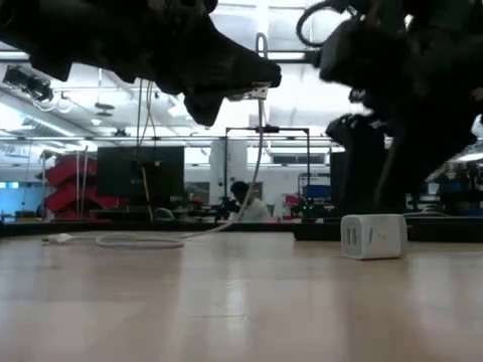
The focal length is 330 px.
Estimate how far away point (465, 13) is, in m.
0.269
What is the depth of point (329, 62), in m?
0.256
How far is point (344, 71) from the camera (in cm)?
26.4
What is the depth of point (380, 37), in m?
0.223
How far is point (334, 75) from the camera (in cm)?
27.3
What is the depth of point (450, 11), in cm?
26.8
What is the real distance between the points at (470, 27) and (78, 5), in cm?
32.2
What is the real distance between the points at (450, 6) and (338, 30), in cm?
10.2
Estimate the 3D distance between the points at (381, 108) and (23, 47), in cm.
33.3
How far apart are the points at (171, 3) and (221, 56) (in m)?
0.057
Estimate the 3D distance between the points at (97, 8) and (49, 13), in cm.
4.0
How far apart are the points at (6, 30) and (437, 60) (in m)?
0.355
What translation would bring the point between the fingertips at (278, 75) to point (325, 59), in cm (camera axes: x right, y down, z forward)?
3.8, -1.0, -0.8
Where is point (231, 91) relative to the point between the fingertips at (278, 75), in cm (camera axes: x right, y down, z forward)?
-4.0, 1.0, 0.9
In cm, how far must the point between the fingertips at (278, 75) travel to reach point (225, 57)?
4.5
